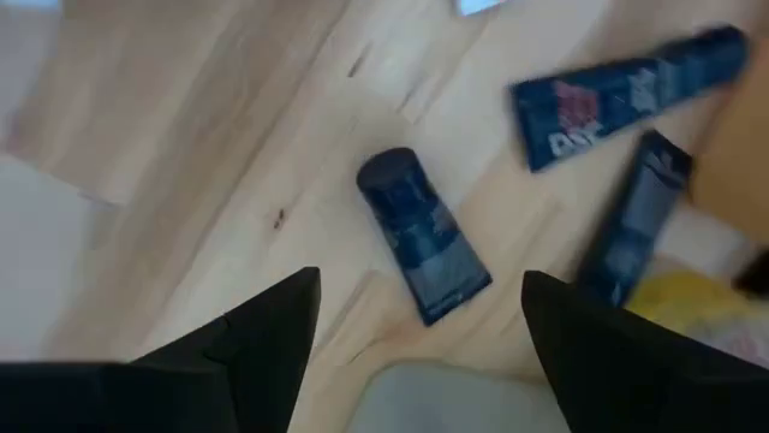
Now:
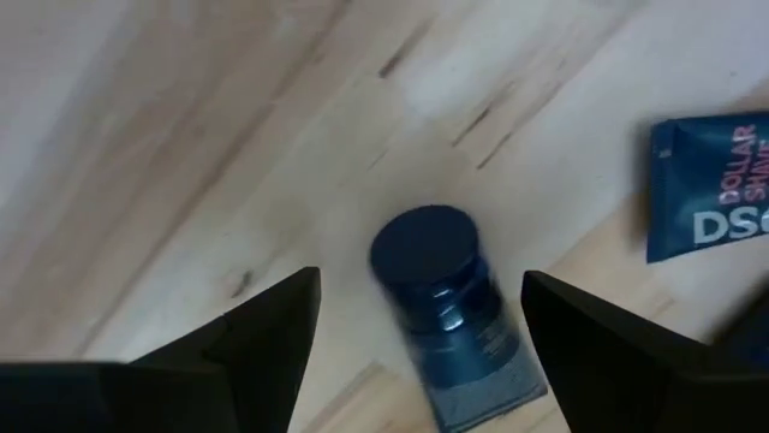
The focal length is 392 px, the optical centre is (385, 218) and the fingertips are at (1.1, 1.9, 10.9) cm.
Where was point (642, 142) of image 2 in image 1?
[511, 96]
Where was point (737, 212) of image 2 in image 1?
[571, 131]
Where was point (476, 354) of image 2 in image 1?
[430, 236]
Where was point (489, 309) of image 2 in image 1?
[433, 205]
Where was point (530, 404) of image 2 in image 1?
[481, 294]
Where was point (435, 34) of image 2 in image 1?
[375, 50]
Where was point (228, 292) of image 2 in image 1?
[271, 225]
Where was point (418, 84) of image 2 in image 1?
[371, 79]
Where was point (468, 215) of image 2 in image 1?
[413, 151]
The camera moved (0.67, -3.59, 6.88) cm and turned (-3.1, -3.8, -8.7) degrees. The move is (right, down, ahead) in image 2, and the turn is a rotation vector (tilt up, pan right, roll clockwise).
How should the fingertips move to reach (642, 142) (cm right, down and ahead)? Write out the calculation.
Match in image 1: (511, 96)
Lens distortion: small
Corrected for the turn = (511, 96) rotated by (3.1, 3.8, 8.7) degrees = (562, 92)
Disparity in x = 562 − 642 = -80 px
Pixels from centre = 562 − 385 = 177 px
Depth = (focal length × move right − pixels from centre × move ahead) ÷ disparity = (392 × 0.67 − 177 × 6.88) ÷ (-80) = (262.64 − 1217.76) ÷ (-80) = -955.12 ÷ (-80) = 11.9 cm
Right of the camera = (x − centre x) × depth ÷ focal length = (642 − 385) × 11.9 ÷ 392 = 7.8 cm
Down from the camera = (y − centre y) × depth ÷ focal length = (142 − 218) × 11.9 ÷ 392 = -2.3 cm
Offset = (right, down, depth) − fingertips = (7.8, -2.3, 11.9) − (1.1, 1.9, 10.9) = (6.7, -4.2, 1.0) cm
If I closed now, would that point be between the fingertips? no
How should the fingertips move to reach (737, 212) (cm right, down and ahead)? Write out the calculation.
Match in image 1: (571, 131)
Lens distortion: small
Corrected for the turn = (571, 131) rotated by (3.1, 3.8, 8.7) degrees = (620, 138)
Disparity in x = 620 − 737 = -117 px
Pixels from centre = 620 − 385 = 235 px
Depth = (focal length × move right − pixels from centre × move ahead) ÷ disparity = (392 × 0.67 − 235 × 6.88) ÷ (-117) = (262.64 − 1616.8) ÷ (-117) = -1354.16 ÷ (-117) = 11.6 cm
Right of the camera ≈ 10.6 cm
Down from the camera ≈ -0.2 cm
Offset = (right, down, depth) − fingertips = (10.6, -0.2, 11.6) − (1.1, 1.9, 10.9) = (9.5, -2.1, 0.7) cm
If I closed now, would that point be between the fingertips? no
